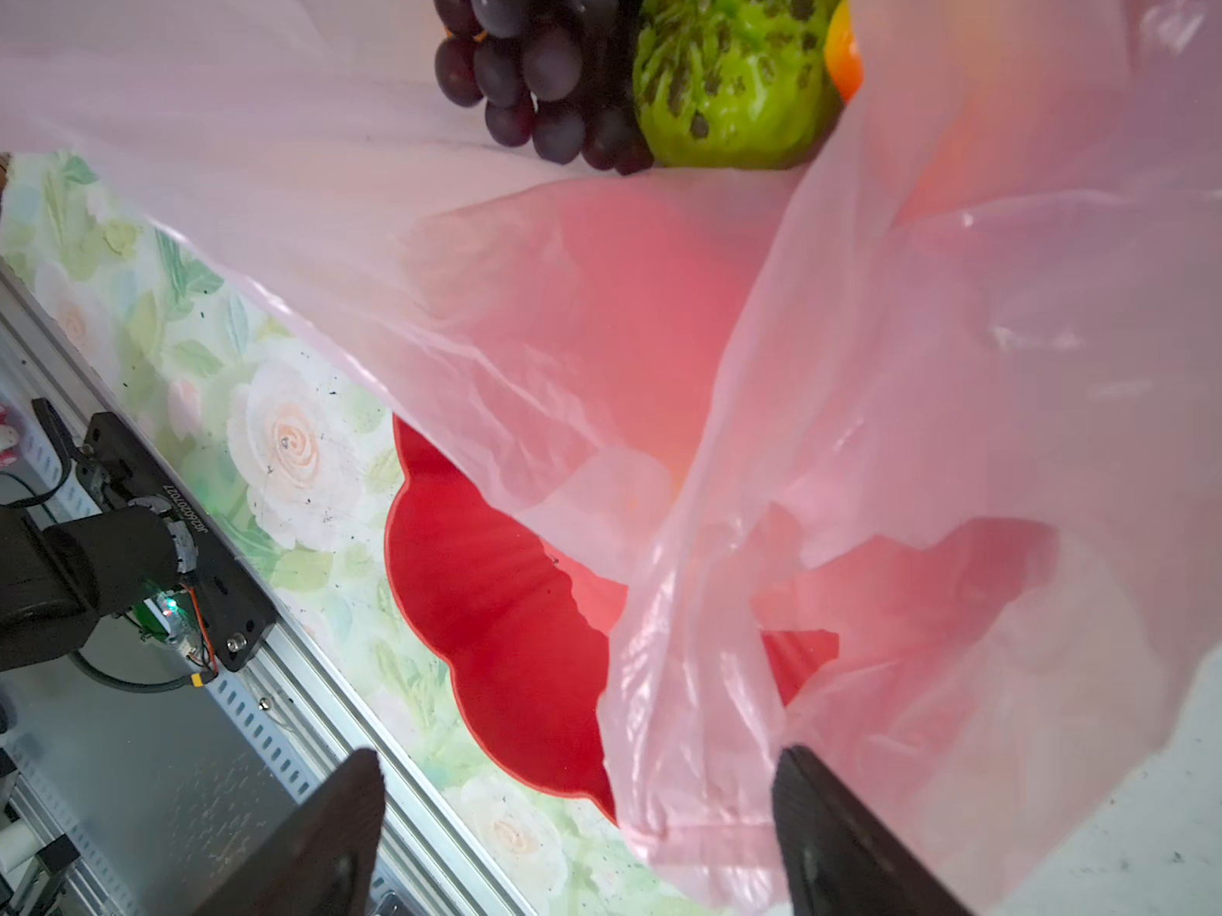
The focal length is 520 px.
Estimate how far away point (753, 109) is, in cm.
14.9
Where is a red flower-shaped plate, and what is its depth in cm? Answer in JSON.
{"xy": [495, 591], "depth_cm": 26.9}
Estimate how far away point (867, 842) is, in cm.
6.7
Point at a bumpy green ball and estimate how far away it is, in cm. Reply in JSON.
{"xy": [734, 80], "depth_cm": 14.8}
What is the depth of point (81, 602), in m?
0.311
